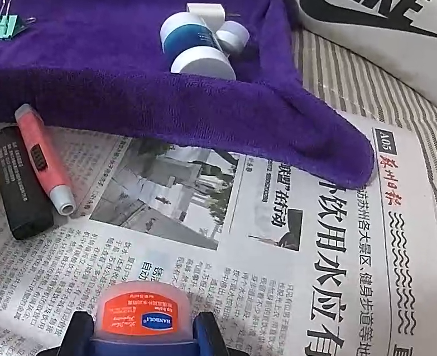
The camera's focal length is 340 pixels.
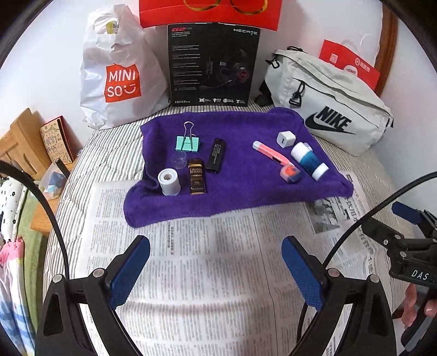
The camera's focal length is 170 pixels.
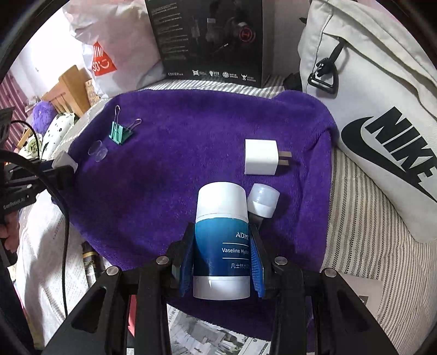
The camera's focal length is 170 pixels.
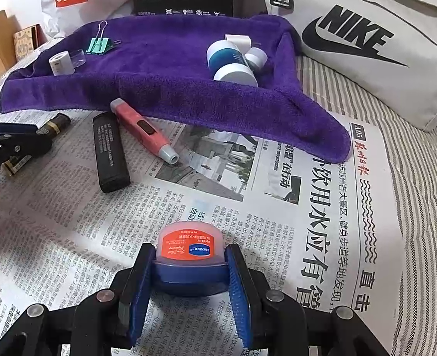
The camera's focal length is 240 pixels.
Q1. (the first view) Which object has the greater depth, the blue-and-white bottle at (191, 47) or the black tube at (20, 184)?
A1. The blue-and-white bottle.

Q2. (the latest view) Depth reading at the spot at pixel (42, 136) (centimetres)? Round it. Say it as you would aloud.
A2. Sixteen centimetres.

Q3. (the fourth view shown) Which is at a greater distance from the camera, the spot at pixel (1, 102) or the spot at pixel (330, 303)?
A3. The spot at pixel (1, 102).

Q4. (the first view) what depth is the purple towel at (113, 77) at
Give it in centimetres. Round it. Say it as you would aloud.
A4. Seventeen centimetres.

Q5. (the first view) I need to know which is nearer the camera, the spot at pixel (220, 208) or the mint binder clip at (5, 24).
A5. The spot at pixel (220, 208).

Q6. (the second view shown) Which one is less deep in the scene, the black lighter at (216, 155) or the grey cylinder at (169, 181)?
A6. The grey cylinder.

